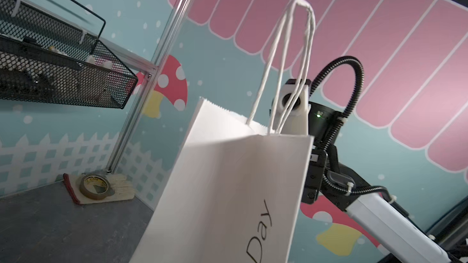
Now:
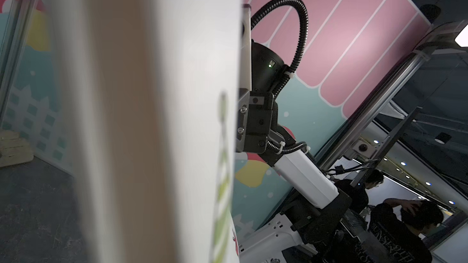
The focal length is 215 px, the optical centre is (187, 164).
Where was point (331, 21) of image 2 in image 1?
[434, 82]
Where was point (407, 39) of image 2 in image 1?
out of view
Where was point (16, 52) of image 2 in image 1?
[135, 118]
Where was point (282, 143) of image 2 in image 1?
moved
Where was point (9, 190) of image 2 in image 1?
[116, 220]
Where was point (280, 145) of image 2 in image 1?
moved
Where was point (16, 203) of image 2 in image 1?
[120, 231]
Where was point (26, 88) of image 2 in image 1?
[137, 143]
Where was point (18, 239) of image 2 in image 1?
[118, 260]
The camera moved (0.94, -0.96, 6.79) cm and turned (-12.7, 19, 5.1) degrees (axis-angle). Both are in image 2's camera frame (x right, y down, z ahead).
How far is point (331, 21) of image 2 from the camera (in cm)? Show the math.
In image 1: (434, 82)
Lens distortion: small, but non-square pixels can throw off triangulation
Depth by eye ≈ 59.0 cm
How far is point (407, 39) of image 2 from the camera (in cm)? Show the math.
In image 1: out of view, so can't triangulate
Depth by eye ≈ 60.7 cm
